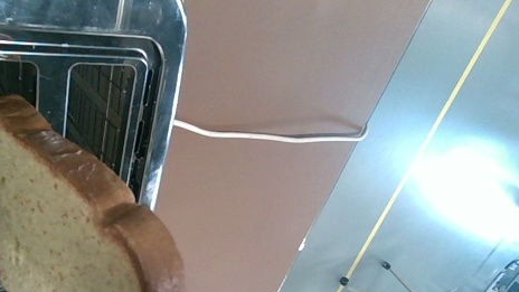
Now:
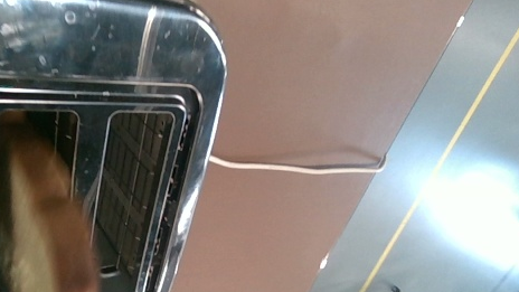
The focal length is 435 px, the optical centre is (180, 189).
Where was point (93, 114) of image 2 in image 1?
[52, 66]
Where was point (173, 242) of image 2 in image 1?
[143, 198]
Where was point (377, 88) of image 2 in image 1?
[356, 56]
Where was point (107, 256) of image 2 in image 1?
hidden
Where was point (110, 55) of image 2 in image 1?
[65, 4]
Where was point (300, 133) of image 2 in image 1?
[279, 102]
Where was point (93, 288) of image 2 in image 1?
moved
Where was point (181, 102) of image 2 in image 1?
[143, 55]
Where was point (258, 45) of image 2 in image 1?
[233, 11]
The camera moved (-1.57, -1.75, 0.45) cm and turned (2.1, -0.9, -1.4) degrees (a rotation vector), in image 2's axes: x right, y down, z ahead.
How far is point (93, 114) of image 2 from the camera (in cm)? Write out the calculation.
Same point in image 1: (52, 66)
Lens distortion: small
With the camera's turn undone = (52, 66) rotated by (-2.1, 0.9, 1.4) degrees = (63, 81)
Shift in y = 81 - 114 = -33 px
Pixels from centre = 81 - 189 = -108 px
Depth = (focal length × move down - pixels from centre × move ahead) / shift = (435 × (-1.75) - (-108) × 0.45) / (-33) = (-761.25 - (-48.6)) / (-33) = -712.65 / (-33) = 21.6 cm
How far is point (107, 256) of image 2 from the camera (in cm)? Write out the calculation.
Same point in image 1: hidden, so can't triangulate
Estimated depth ≈ 31.9 cm
